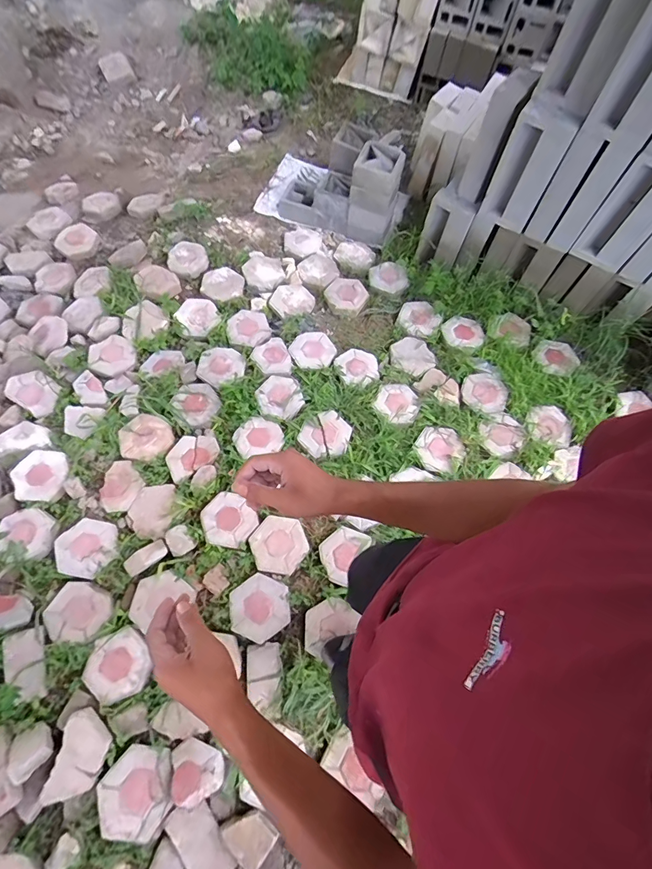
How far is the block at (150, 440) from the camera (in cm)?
161.2
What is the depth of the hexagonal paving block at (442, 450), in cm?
164.8
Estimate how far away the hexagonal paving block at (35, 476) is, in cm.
153.4
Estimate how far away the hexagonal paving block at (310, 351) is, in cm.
180.4
